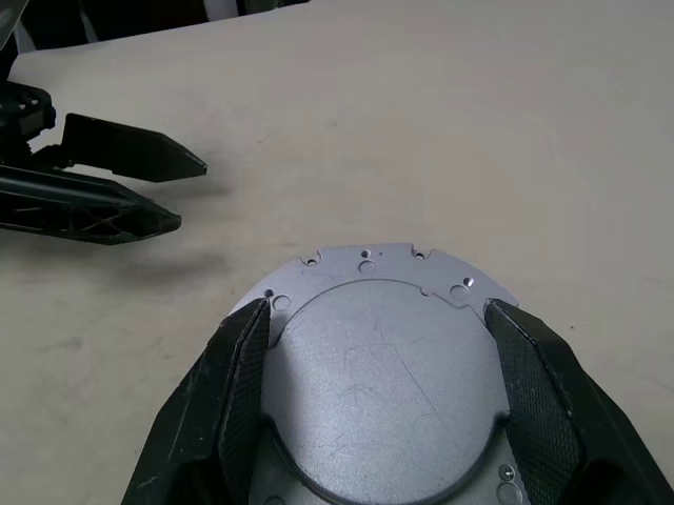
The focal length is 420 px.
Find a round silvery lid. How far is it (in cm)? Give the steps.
Location: (384, 399)
Edges: (264, 374), (501, 374)
Size in the image = 501 − 264 = 237 px
True size ≈ 5.2 cm
Depth = focal length × true size ÷ size in the image = 420 × 5.2 ÷ 237 = 9.2 cm
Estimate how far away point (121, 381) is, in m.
0.137
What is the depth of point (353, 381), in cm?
9.1
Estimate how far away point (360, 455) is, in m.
0.081
